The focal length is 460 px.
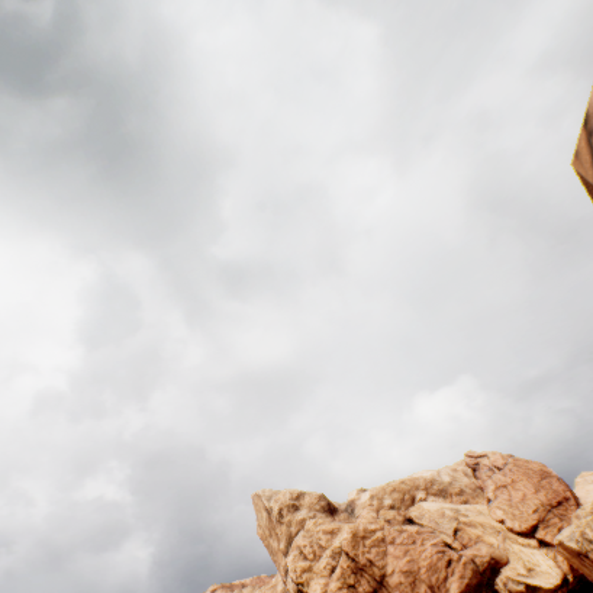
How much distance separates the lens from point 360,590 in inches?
2048

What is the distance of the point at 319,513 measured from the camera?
218ft

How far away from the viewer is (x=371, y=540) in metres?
55.7

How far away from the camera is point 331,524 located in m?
60.9

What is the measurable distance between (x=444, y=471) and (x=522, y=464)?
11.8 m

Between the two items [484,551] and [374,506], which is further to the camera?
[374,506]

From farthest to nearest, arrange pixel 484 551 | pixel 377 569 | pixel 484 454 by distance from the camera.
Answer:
1. pixel 484 454
2. pixel 484 551
3. pixel 377 569

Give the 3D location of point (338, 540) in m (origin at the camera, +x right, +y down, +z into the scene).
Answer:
(5.37, 32.06, 58.13)

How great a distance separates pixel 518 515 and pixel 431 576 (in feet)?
55.2

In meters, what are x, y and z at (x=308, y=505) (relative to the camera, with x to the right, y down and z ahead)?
(1.60, 31.83, 67.37)

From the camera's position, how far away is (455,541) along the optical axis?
192ft

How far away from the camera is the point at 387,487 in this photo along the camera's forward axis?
70662 mm

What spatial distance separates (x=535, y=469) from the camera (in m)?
68.3

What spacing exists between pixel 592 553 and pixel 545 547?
13.4 meters

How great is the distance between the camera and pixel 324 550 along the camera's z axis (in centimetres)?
5720

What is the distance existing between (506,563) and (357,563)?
63.0ft

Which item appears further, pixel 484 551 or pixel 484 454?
pixel 484 454

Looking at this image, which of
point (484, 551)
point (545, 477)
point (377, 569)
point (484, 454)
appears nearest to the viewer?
point (377, 569)

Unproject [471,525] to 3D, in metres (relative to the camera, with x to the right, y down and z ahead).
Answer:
(23.33, 31.14, 61.93)

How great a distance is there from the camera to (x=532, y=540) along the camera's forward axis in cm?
5963

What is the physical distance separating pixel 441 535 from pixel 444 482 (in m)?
15.3

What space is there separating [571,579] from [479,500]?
16.9 meters
